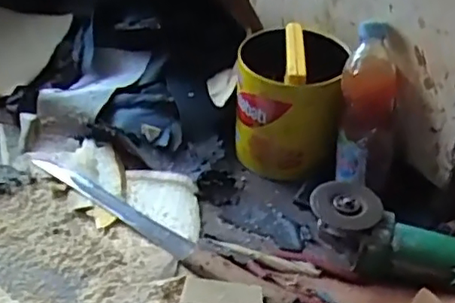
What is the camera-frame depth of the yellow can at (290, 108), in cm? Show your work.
Edges: (291, 23), (291, 181)
Actual size across the line of sight ≈ 22.0 cm
Size in pixels = 181 − 23 = 158 px
Focal length ≈ 600 px
Distance from the camera = focal length × actual size / size in pixels = 600 × 22.0 / 158 = 83.5 cm
